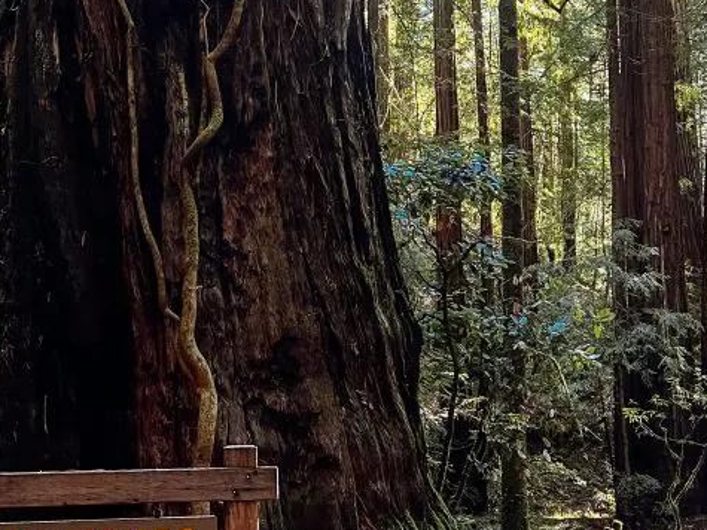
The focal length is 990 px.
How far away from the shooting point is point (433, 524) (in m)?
6.63

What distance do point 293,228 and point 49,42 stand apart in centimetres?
187

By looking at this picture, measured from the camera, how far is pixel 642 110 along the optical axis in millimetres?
16118

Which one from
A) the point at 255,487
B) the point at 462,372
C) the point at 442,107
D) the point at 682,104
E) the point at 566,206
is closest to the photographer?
the point at 255,487

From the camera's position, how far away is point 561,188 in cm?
2537

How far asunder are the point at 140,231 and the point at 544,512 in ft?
39.1

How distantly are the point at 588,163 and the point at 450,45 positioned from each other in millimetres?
8470

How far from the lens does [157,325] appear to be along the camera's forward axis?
575 centimetres

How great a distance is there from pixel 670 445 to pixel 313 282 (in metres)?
10.2

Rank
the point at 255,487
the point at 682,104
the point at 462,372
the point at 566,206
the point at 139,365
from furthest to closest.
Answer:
1. the point at 566,206
2. the point at 682,104
3. the point at 462,372
4. the point at 139,365
5. the point at 255,487

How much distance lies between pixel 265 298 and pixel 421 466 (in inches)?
65.8

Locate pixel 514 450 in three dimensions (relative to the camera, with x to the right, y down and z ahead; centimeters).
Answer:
(174, 203, 1088)

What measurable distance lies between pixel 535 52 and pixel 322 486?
17.4 metres

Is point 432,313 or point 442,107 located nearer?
point 432,313

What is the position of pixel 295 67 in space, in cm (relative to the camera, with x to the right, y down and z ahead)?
(-39, -128, 660)

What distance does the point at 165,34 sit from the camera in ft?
20.3

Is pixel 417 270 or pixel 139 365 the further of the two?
pixel 417 270

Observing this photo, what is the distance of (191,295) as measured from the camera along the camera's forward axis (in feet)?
18.5

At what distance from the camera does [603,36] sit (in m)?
17.7

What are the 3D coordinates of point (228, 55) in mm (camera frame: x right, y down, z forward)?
(-793, -1307, 6308)

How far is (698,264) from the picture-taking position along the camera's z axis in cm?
1565

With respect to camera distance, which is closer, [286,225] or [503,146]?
[286,225]

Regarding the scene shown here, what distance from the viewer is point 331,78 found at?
22.4ft
